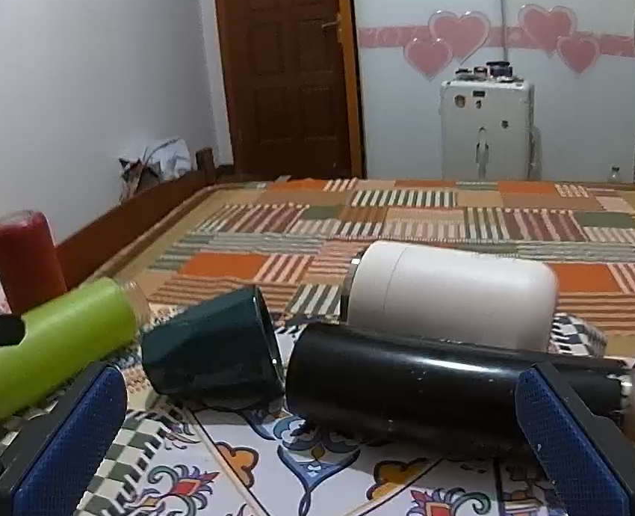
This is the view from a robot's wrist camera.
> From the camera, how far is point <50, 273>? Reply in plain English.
35.0 centimeters or so.
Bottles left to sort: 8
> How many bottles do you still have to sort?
8 bottles
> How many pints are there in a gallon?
8 pints
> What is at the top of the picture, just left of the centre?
It is a brown wooden door.
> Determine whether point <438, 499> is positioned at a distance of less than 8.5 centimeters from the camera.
No
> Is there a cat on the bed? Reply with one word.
No
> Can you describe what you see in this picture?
Several bottles and a dark teal cup lie on a patterned cloth in front of a bed with a patchwork cover, with a brown door and a wall with pink hearts behind.
